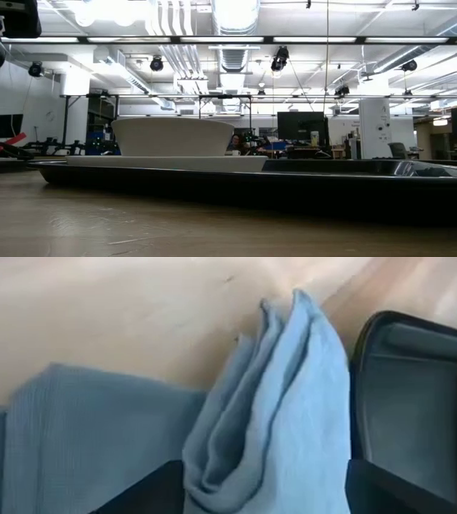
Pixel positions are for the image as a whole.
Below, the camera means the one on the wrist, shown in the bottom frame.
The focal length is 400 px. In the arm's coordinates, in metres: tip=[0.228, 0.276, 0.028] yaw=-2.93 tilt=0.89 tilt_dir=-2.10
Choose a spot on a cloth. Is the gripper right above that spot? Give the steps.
Cloth: pixel (252, 452)
Where the gripper would land: (266, 481)
Error right in the picture: about -0.002 m
Error up in the picture: about 0.008 m
Picture right, in the arm's axes = (cos(yaw), sin(yaw)) = (cos(-2.93), sin(-2.93)) = (-0.978, -0.210)
Picture up, in the arm's axes = (-sin(yaw), cos(yaw)) = (0.210, -0.978)
Move = error right * picture right + error up * picture up = -0.002 * (-0.978, -0.210) + 0.008 * (0.210, -0.978) = (0.004, -0.007) m
Goal = tip + move = (0.228, 0.276) + (0.004, -0.007) = (0.232, 0.269) m
Length of the move = sqrt(0.004^2 + (-0.007)^2) = 0.008 m
Lined up (within 0.02 m)? 0.008 < 0.02, so yes
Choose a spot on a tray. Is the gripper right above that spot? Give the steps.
Tray: pixel (404, 398)
Where the gripper would land: (266, 481)
Error right in the picture: about 0.175 m
Error up in the picture: about 0.069 m
Picture right, in the arm's axes = (cos(yaw), sin(yaw)) = (cos(-2.93), sin(-2.93)) = (-0.978, -0.210)
Picture up, in the arm's axes = (-sin(yaw), cos(yaw)) = (0.210, -0.978)
Move = error right * picture right + error up * picture up = 0.175 * (-0.978, -0.210) + 0.069 * (0.210, -0.978) = (-0.157, -0.104) m
Goal = tip + move = (0.228, 0.276) + (-0.157, -0.104) = (0.071, 0.172) m
Length of the move = sqrt((-0.157)^2 + (-0.104)^2) = 0.188 m
Lined up (within 0.02 m)? 0.188 >= 0.02, so no
